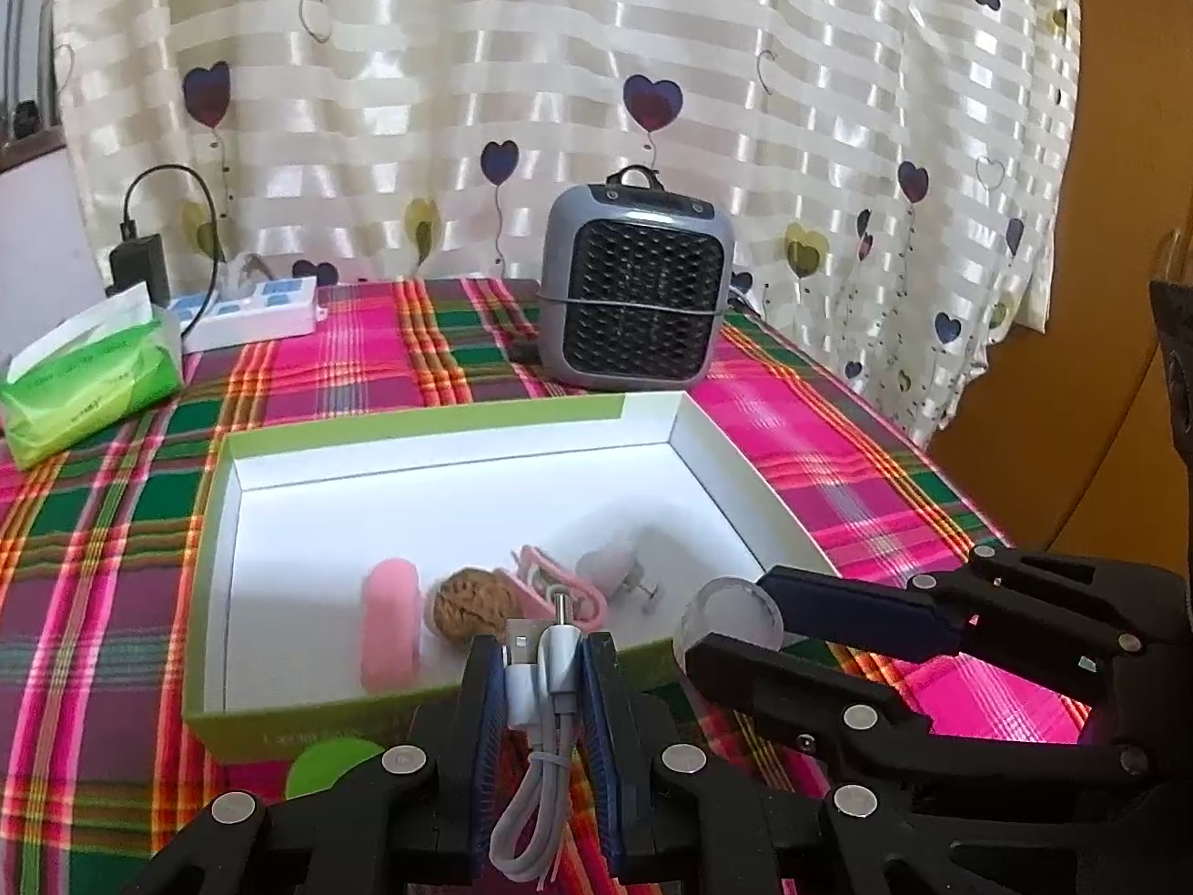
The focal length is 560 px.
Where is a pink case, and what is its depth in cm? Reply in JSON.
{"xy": [390, 589], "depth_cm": 18.8}
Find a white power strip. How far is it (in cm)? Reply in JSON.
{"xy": [278, 310], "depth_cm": 37.5}
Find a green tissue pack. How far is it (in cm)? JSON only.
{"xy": [112, 359], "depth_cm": 27.3}
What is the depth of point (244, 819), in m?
0.060
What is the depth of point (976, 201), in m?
0.527
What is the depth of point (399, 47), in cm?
36.7
